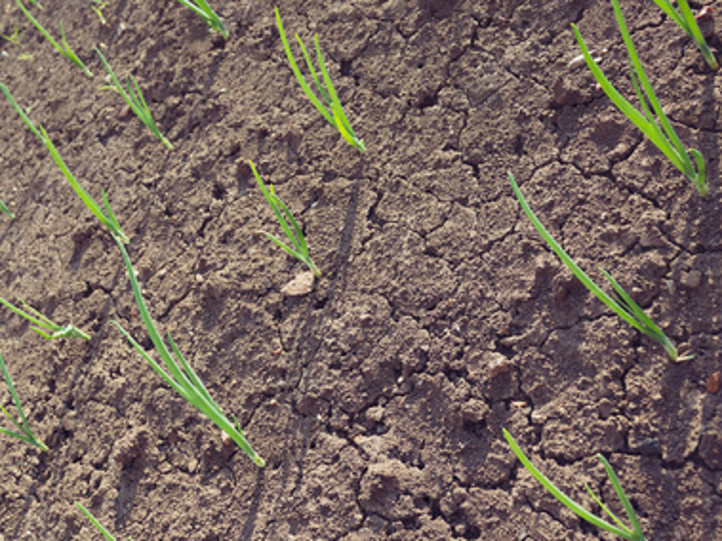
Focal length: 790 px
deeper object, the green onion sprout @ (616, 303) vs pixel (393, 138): Pixel (393, 138)
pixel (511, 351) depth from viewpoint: 49.4 cm
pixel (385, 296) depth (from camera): 53.8 cm
